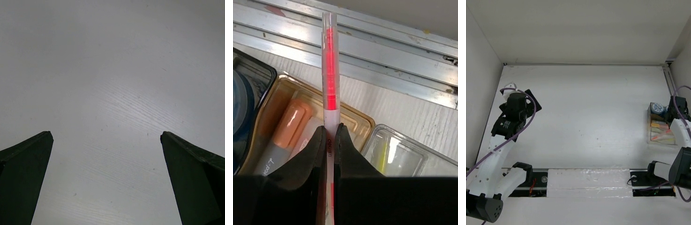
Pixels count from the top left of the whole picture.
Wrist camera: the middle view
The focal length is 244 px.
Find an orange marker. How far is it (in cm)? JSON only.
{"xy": [289, 129], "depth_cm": 21.5}
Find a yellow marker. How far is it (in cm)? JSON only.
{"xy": [383, 159], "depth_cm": 23.7}
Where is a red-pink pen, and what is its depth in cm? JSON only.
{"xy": [329, 67], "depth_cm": 13.5}
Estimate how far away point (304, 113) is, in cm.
21.9
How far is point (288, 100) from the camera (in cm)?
22.5
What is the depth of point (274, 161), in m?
0.220
